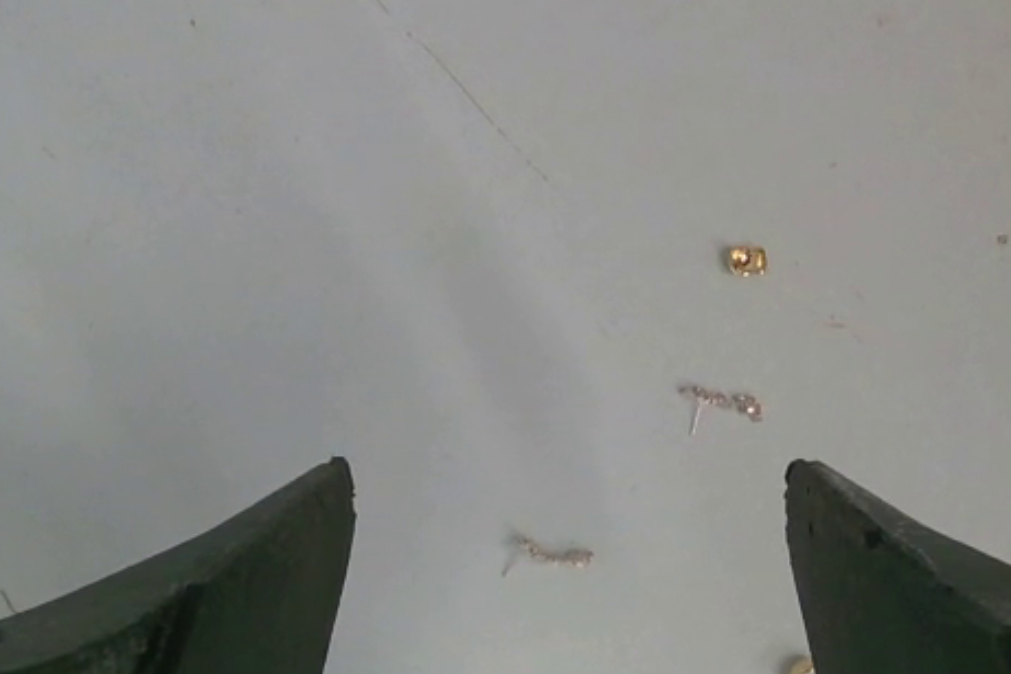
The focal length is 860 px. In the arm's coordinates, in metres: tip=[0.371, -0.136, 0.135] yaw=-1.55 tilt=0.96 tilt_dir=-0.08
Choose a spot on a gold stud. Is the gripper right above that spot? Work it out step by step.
Gold stud: at (746, 262)
Where the gripper would land: (515, 462)
Error right in the image: about 0.077 m
Error up in the image: about 0.065 m
Image right, in the arm's axes = (cos(yaw), sin(yaw)) = (cos(-1.55), sin(-1.55)) = (0.021, -1.000)
Image up, in the arm's axes = (-sin(yaw), cos(yaw)) = (1.000, 0.021)
Move = error right * image right + error up * image up = 0.077 * (0.021, -1.000) + 0.065 * (1.000, 0.021) = (0.067, -0.076) m
Goal = tip + move = (0.371, -0.136) + (0.067, -0.076) = (0.438, -0.212) m
Distance to move = sqrt(0.067^2 + (-0.076)^2) = 0.101 m
Lined up (within 0.02 m)? 0.101 >= 0.02, so no
